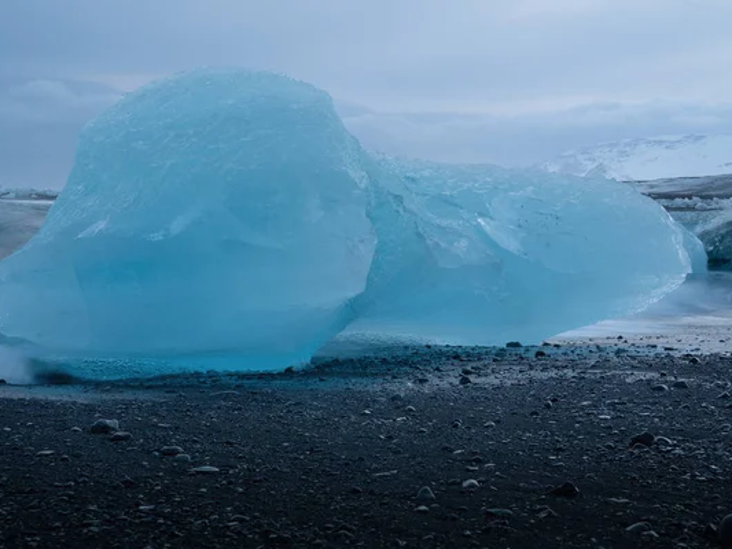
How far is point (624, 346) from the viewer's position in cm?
750

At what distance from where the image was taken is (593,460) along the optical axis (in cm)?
329

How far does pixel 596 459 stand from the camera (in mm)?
3306

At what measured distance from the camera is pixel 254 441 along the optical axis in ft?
11.8

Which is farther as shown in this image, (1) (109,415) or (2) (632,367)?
(2) (632,367)

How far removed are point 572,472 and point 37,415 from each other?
264cm

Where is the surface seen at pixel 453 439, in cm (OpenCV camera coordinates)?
(41, 77, 365)

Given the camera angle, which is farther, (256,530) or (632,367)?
(632,367)

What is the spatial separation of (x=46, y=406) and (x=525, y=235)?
5.62m

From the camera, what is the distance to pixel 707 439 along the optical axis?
363 cm

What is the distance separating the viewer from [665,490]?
9.44 feet

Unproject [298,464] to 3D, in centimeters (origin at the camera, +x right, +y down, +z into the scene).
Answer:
(-28, 78, 322)

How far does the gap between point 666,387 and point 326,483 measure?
2866 mm

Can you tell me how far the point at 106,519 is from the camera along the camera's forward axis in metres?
2.49

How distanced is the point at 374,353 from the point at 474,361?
1.06 meters

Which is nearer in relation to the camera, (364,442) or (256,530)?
(256,530)

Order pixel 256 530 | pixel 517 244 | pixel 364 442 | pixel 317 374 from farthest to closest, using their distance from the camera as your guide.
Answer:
1. pixel 517 244
2. pixel 317 374
3. pixel 364 442
4. pixel 256 530

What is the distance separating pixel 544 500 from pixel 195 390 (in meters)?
2.85

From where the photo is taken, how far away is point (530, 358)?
21.7 feet

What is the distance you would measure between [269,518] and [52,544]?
26.1 inches

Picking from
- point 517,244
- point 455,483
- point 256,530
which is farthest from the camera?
point 517,244

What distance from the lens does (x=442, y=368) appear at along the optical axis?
6022 millimetres

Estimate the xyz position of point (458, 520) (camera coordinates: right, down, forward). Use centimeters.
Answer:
(30, 81, 258)
